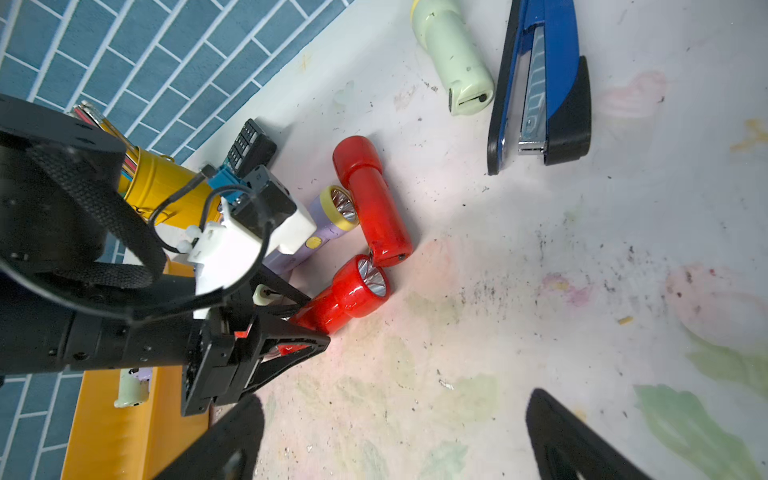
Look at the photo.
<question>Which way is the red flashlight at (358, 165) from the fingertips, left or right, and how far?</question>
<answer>Roughly 2.9 cm to the left.</answer>
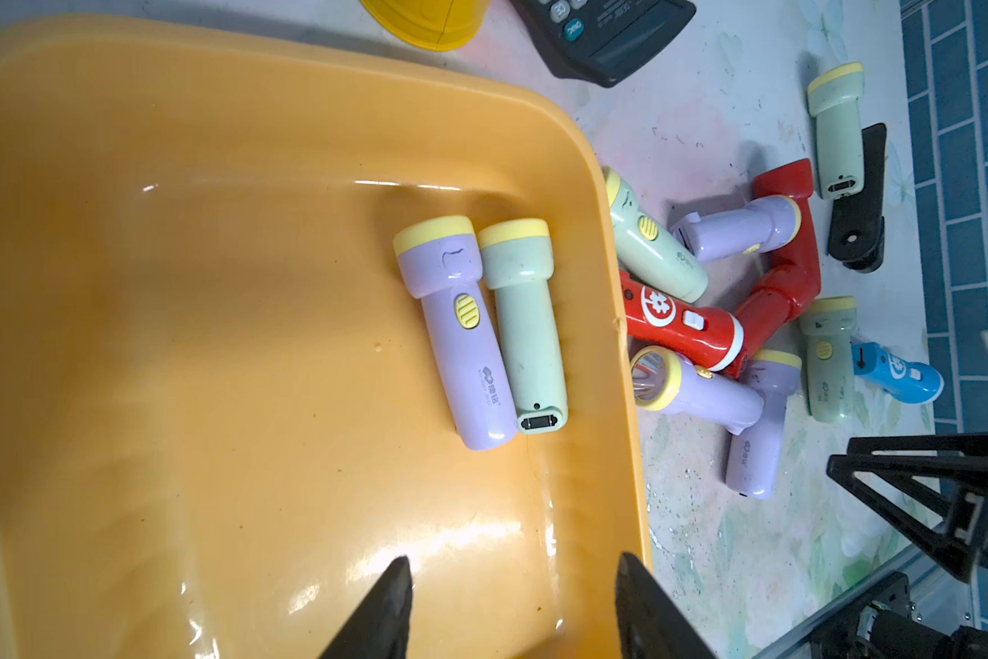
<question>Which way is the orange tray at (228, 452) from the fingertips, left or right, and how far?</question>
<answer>Roughly 14.3 cm to the left.</answer>
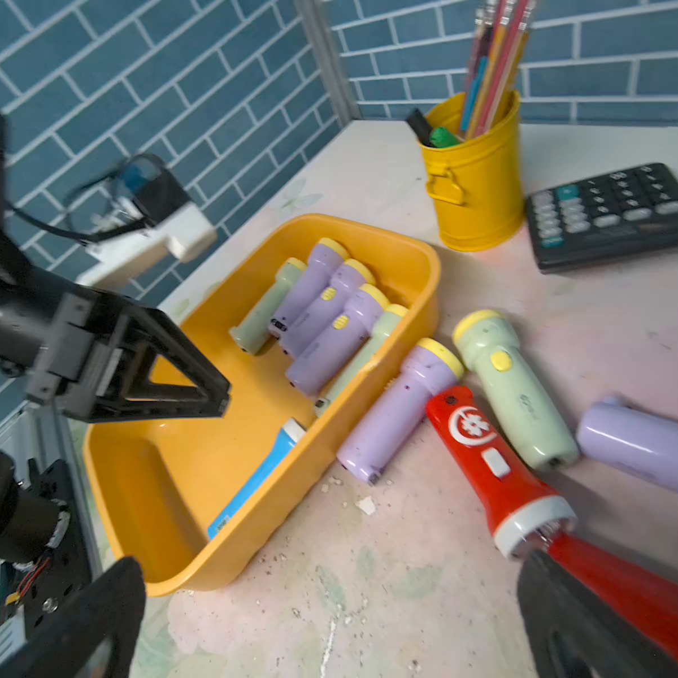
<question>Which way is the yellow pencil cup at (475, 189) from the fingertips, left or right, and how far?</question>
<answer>Roughly 14.5 cm to the right.</answer>
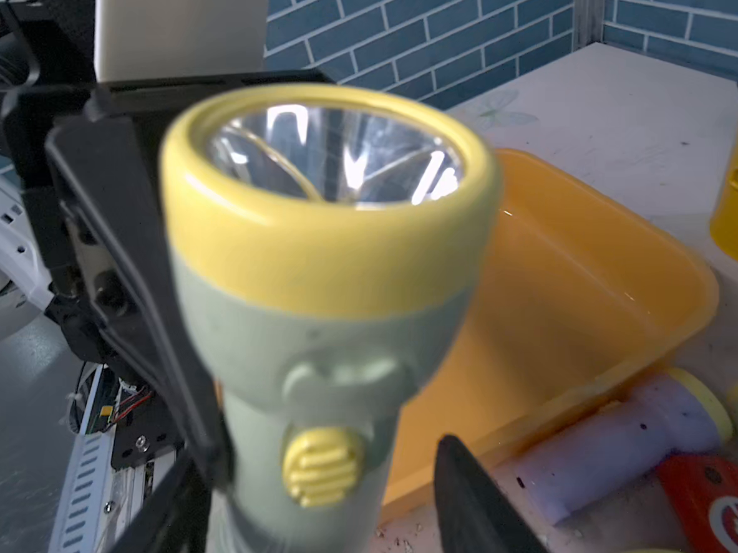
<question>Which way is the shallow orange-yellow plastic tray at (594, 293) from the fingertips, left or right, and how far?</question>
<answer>Roughly 24.6 cm to the right.</answer>
